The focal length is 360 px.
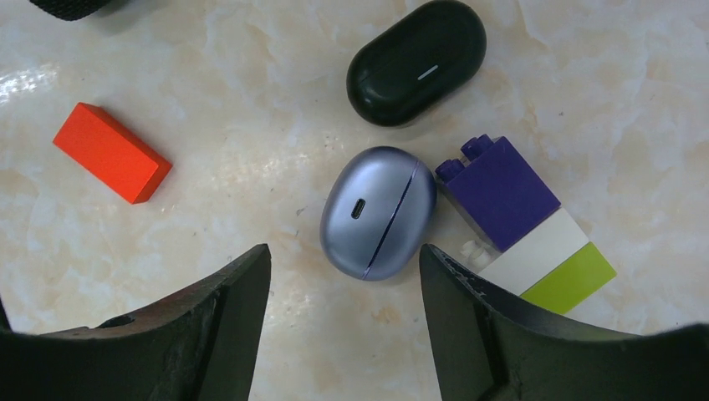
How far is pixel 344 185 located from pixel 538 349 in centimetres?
11.3

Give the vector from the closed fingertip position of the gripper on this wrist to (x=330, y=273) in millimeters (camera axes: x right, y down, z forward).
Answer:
(-9, 17, 42)

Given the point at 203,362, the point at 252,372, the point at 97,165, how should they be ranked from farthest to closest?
the point at 97,165 > the point at 252,372 > the point at 203,362

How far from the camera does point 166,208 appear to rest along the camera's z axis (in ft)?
0.626

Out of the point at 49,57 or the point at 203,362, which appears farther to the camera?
the point at 49,57

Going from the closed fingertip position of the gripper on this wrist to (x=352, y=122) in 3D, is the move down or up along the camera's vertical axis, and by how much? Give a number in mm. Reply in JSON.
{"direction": "up", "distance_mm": 61}

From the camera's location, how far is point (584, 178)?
17.9cm

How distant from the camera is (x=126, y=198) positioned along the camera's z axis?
178 millimetres

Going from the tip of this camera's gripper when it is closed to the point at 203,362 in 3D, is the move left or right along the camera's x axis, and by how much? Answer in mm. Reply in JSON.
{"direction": "left", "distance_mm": 30}

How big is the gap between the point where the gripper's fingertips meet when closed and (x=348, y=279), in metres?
0.046

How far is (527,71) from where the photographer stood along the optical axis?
175mm

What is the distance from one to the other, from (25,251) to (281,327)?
0.485ft

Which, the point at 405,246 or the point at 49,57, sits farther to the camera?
the point at 49,57

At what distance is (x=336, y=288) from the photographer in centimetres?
19.1

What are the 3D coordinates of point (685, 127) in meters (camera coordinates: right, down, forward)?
(0.161, -0.037, 0.174)

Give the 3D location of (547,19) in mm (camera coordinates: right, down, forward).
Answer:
(92, -88, 172)

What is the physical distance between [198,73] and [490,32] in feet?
0.479

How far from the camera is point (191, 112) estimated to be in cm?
18.5

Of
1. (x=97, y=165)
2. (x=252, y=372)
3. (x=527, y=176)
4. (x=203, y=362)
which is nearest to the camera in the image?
(x=203, y=362)

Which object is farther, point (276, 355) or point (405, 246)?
point (276, 355)

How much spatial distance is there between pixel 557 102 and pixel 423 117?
0.215 ft

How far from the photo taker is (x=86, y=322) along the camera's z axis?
0.200 m

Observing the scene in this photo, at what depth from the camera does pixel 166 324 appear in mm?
70

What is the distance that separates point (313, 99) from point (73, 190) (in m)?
0.139

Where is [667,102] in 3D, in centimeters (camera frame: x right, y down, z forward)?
(15.2, -4.9, 17.3)

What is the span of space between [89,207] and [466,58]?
0.673 feet

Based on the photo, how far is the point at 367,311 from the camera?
19.2cm
